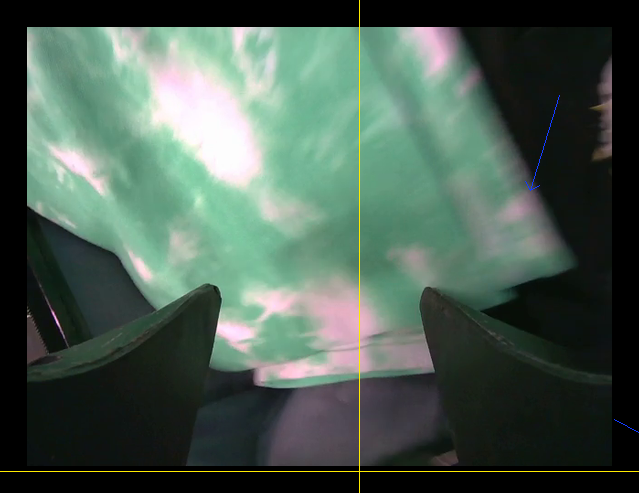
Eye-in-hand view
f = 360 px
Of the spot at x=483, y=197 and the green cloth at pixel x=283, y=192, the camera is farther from the green cloth at pixel x=283, y=192.
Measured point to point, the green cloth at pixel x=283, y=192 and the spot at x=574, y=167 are 12.8 centimeters apart.
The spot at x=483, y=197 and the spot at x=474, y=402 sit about 8.0 centimeters from each other.
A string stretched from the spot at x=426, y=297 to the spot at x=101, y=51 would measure 19.0 centimeters.
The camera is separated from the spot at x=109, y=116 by 17.8 centimeters.
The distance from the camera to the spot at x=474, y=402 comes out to 9.9 centimeters.
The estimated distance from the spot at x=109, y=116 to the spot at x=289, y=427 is 19.5 centimeters.
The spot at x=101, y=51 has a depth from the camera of 17.1 centimeters.
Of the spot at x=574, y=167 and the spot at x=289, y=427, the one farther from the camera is the spot at x=289, y=427.
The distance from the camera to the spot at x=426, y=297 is 14.4 centimeters.
